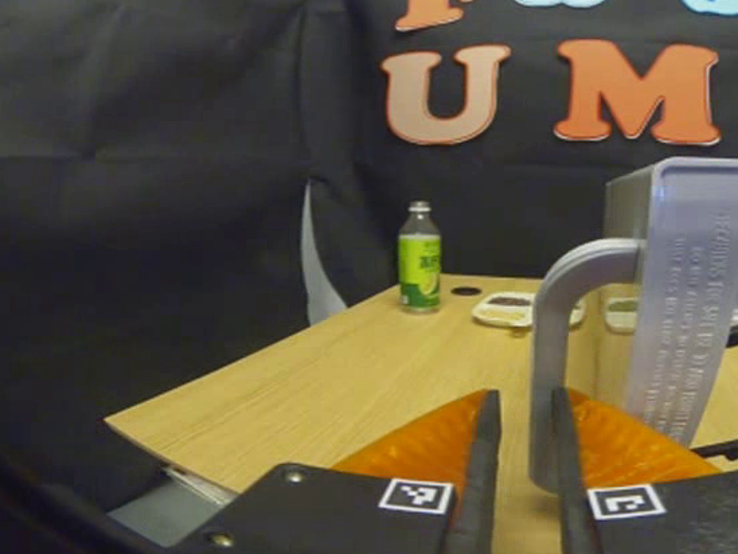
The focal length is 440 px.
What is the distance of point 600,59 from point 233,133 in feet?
2.795

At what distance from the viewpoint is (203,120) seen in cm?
82.8

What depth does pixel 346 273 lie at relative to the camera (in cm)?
121.9

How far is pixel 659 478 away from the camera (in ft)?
0.270

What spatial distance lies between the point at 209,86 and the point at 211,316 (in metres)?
0.554

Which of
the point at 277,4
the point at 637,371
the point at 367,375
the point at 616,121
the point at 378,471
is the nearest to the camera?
the point at 378,471

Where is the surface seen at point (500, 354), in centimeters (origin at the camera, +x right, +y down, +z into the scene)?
(15.5, 11.0, 50.2)

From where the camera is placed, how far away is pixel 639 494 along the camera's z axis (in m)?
0.071

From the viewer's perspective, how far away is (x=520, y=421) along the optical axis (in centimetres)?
34.4

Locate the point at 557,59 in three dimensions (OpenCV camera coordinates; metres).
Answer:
(0.389, -0.555, 0.778)

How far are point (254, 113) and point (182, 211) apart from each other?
0.333 meters

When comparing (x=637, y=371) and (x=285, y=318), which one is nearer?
(x=637, y=371)

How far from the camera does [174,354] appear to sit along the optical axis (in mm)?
840

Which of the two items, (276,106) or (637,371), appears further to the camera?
(276,106)

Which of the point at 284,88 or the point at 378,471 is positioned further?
the point at 284,88

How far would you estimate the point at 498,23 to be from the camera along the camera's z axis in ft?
2.721

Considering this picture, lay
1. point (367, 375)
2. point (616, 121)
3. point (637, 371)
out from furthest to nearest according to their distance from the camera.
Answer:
point (616, 121)
point (367, 375)
point (637, 371)

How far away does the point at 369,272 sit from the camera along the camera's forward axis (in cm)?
122.0

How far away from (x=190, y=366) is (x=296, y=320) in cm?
39.2

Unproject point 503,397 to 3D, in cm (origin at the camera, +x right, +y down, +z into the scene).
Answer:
(12.3, 13.7, 39.5)

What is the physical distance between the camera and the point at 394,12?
961mm

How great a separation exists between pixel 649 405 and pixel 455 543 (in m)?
0.111

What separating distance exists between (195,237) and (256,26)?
0.607m
